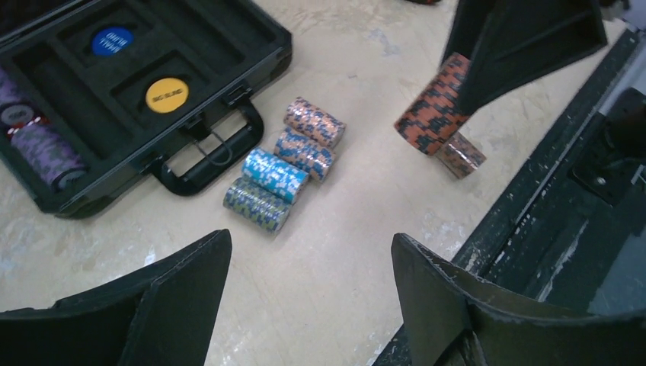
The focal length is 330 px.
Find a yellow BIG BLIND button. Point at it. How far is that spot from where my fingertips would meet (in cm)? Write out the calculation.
Where the fingertips would meet: at (311, 239), depth ≈ 14.8 cm
Yellow BIG BLIND button: at (167, 94), depth ≈ 38.7 cm
Forward = object depth - fingertip depth = 38.7 - 14.8 = 23.9 cm
Right of the fingertips ≈ -18.3 cm
Down from the fingertips ≈ -13.0 cm
Distance = sqrt(forward^2 + right^2 + down^2) = sqrt(23.9^2 + (-18.3)^2 + (-13.0)^2) = 32.8 cm
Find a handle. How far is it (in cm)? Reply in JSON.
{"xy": [187, 184], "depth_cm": 36.8}
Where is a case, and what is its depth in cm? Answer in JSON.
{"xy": [212, 43], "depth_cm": 42.1}
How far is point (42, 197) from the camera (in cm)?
31.6
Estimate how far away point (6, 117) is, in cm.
33.8
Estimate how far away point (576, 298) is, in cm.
38.1
